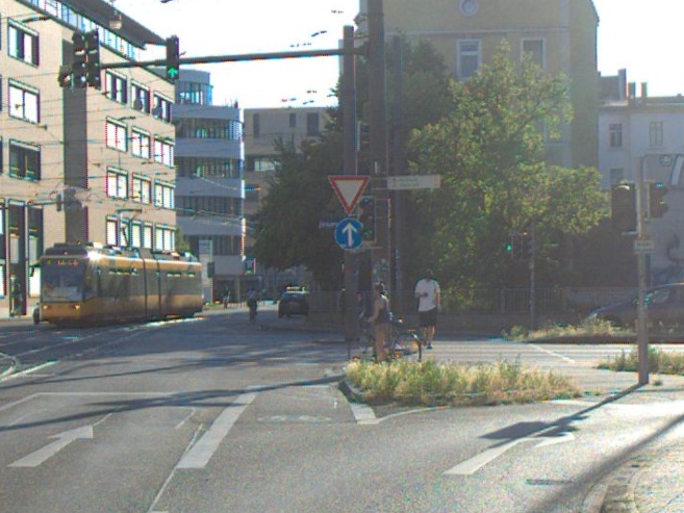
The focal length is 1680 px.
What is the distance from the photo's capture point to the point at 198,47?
34357mm

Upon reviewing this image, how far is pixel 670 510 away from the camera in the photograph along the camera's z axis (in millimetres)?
11125

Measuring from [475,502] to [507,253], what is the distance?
152 ft

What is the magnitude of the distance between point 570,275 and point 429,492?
4724cm

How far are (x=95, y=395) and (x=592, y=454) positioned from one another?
11169 mm

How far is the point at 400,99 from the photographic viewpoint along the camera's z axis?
64.4 m

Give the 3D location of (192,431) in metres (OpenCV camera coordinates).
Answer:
(-1.65, 1.85, 18.59)

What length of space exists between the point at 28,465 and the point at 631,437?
6420 millimetres

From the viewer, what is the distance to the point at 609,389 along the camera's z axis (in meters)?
25.1

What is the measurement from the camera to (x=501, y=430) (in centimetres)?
1855

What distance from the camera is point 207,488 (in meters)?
13.3

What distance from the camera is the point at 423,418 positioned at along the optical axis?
20.4 meters

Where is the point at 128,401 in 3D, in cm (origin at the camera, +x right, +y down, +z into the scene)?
(-299, 193, 2364)

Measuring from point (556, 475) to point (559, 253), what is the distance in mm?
52881

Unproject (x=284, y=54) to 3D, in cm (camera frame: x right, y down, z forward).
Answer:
(-114, -385, 3380)

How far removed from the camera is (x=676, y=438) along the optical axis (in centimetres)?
1758

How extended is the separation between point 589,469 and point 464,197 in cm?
4483

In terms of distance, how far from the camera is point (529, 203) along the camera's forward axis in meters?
65.5
